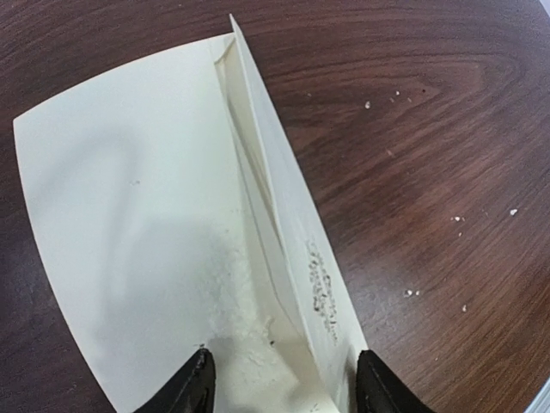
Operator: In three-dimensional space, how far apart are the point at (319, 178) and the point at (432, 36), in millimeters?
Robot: 132 millimeters.
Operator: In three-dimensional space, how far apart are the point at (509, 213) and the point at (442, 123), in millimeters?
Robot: 77 millimeters.
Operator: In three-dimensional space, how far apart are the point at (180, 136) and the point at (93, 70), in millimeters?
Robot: 55 millimeters.
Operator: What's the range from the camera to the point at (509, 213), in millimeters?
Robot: 148 millimeters.
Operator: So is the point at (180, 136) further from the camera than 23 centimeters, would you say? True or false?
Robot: False.
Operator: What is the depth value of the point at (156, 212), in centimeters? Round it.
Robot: 10 centimeters.
